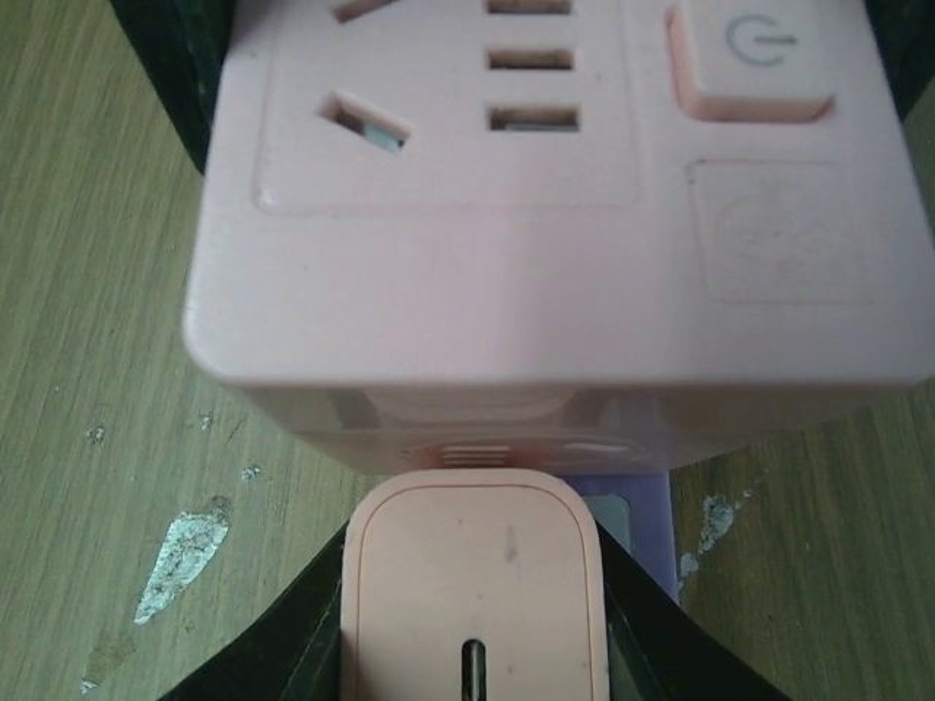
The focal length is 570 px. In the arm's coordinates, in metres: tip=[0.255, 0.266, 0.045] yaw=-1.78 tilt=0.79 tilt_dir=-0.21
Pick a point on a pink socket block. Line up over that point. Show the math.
Pink socket block: at (566, 240)
Going straight down, the gripper lands at: (472, 549)
Offset right in the picture ≈ 0.008 m
Offset up in the picture ≈ 0.022 m
Picture right, in the arm's axes = (cos(yaw), sin(yaw)) = (cos(-1.78), sin(-1.78)) = (-0.208, -0.978)
Picture up, in the arm's axes = (-sin(yaw), cos(yaw)) = (0.978, -0.208)
Move = offset right * picture right + offset up * picture up = 0.008 * (-0.208, -0.978) + 0.022 * (0.978, -0.208) = (0.020, -0.012) m
Goal = tip + move = (0.255, 0.266) + (0.020, -0.012) = (0.275, 0.254) m
Length of the move = sqrt(0.020^2 + (-0.012)^2) = 0.023 m
Lined up before the move (within 0.02 m)? 0.023 >= 0.02, so no
